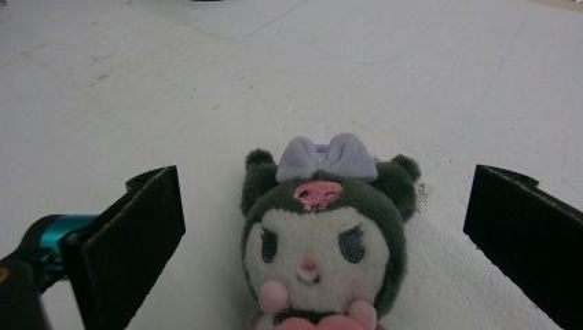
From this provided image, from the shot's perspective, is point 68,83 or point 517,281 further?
point 68,83

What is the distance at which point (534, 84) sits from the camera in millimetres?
225

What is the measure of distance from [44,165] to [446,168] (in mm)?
251

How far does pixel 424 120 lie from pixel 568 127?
3.66 inches

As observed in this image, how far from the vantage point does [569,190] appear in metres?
0.167

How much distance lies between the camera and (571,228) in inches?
2.46

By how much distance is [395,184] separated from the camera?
131 mm

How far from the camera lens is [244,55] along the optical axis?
0.857 ft

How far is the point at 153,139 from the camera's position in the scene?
0.202 meters

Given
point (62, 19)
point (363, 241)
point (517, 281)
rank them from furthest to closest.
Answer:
point (62, 19), point (363, 241), point (517, 281)

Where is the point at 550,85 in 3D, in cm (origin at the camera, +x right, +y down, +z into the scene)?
(19.5, -5.9, 22.3)

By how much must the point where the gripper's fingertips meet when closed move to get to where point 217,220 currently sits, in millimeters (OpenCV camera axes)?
(-48, 24, 50)

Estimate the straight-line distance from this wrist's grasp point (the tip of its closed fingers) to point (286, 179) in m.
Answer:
0.018

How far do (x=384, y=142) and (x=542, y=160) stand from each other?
0.094m

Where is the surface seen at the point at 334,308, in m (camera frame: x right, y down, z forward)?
(0.013, 0.044, 0.091)

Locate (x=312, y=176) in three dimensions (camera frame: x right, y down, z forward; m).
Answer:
(0.009, 0.005, 0.122)

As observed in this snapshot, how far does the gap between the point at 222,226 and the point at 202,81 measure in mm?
132

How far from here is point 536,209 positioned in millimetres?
70

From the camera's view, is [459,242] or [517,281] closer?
[517,281]

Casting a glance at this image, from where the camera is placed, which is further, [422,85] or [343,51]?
[343,51]

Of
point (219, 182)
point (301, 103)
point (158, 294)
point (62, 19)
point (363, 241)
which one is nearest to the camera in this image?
point (363, 241)

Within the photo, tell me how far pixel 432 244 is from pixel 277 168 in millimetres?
87

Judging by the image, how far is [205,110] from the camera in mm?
218

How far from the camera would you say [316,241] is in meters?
0.096

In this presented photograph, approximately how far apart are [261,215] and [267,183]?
0.028m

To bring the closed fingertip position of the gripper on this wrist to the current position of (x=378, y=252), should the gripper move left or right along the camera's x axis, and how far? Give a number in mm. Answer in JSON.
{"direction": "right", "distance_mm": 19}

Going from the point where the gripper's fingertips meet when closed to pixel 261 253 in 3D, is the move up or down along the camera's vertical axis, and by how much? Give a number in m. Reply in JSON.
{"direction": "down", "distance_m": 0.024}
